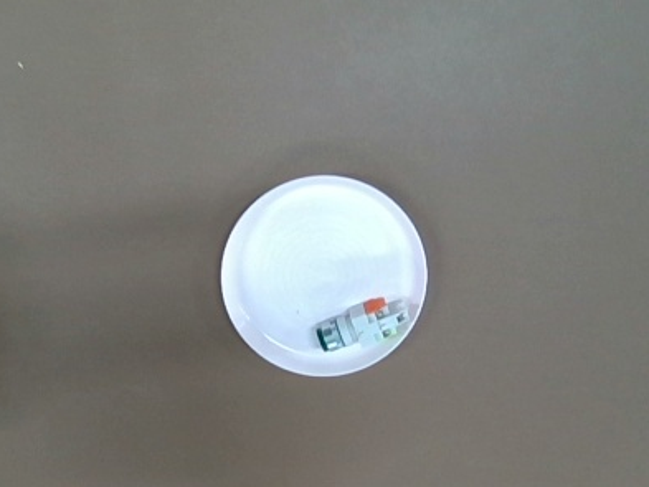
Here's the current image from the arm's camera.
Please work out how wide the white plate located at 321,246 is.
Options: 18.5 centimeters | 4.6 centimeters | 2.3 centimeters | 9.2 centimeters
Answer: 18.5 centimeters
